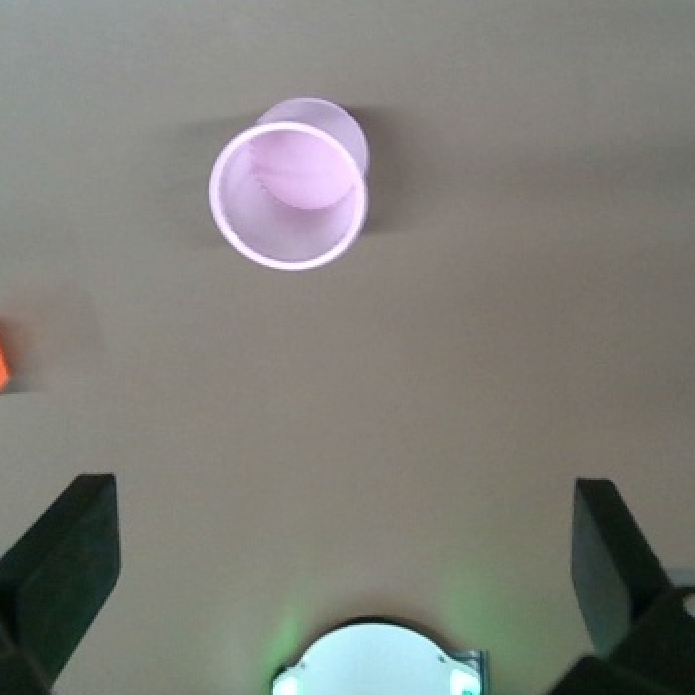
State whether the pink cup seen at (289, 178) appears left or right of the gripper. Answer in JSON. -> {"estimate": "left"}
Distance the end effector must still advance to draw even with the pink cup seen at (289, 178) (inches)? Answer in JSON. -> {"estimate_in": 15.1}
